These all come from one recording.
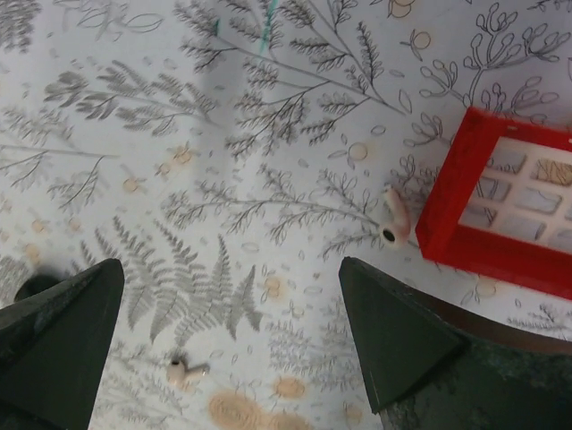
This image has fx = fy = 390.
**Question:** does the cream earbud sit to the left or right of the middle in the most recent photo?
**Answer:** right

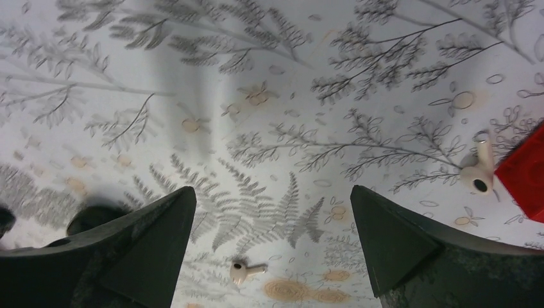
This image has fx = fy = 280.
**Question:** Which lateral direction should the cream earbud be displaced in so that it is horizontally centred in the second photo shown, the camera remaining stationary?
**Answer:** left

